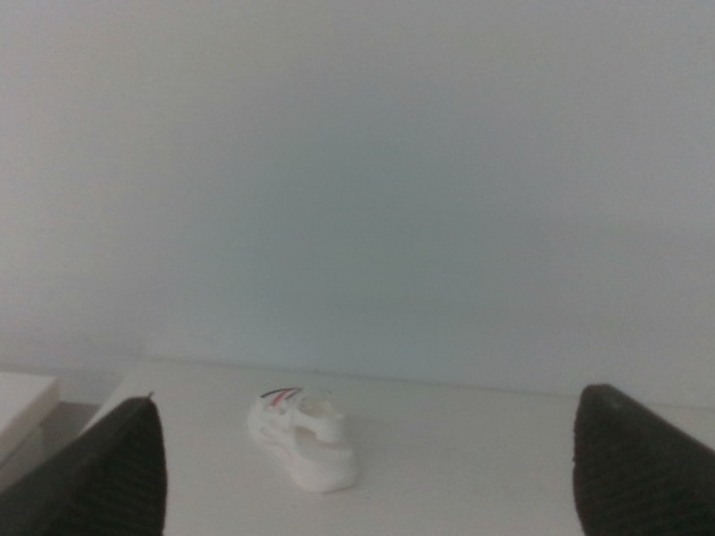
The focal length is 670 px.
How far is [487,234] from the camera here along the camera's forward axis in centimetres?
61.8

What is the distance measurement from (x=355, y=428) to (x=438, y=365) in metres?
0.13

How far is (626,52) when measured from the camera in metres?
0.56

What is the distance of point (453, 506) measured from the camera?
0.48m

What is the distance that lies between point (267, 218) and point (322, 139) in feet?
0.29

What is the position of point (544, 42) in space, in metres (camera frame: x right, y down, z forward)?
(0.155, -0.188, 0.564)

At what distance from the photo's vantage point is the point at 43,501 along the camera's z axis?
3.25 inches

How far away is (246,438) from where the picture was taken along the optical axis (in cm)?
54.9

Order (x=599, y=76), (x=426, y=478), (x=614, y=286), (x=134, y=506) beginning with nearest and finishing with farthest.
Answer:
(x=134, y=506)
(x=426, y=478)
(x=599, y=76)
(x=614, y=286)

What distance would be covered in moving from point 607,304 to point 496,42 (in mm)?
262

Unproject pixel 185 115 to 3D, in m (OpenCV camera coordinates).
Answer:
(-0.152, -0.135, 0.596)

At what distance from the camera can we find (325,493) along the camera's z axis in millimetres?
489

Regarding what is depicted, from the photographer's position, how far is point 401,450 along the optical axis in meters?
0.55

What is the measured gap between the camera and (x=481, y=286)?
24.98 inches

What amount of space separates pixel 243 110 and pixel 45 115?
177mm

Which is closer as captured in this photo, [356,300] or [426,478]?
[426,478]

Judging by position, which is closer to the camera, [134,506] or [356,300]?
[134,506]
